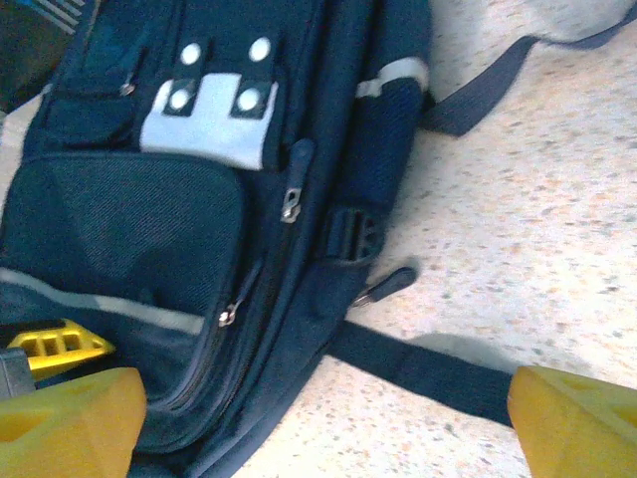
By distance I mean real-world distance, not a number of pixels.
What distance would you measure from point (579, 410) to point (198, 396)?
184mm

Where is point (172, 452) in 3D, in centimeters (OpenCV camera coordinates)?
(-8.7, 12.4, 22.8)

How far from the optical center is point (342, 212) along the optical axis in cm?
20.3

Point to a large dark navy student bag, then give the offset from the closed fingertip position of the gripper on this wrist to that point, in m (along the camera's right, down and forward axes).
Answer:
[149, 229], offset (-0.104, -0.043, 0.141)

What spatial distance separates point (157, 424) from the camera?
219 mm

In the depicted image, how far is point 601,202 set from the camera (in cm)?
18.4

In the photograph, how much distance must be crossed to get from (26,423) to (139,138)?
0.238m

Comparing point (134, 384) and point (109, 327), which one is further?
point (109, 327)

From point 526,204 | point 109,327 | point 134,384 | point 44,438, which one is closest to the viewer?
point 44,438

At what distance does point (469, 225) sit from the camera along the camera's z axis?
0.705 ft

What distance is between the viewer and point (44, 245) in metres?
0.272

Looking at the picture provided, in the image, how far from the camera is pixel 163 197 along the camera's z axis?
0.233m

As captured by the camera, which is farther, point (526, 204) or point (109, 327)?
point (109, 327)

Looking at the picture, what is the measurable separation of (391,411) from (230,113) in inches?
7.76

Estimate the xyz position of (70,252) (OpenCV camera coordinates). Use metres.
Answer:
(-0.169, 0.006, 0.262)

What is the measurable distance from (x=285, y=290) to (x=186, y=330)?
5.6 cm

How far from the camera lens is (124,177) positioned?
250mm

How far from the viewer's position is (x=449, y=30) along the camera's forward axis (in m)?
0.245
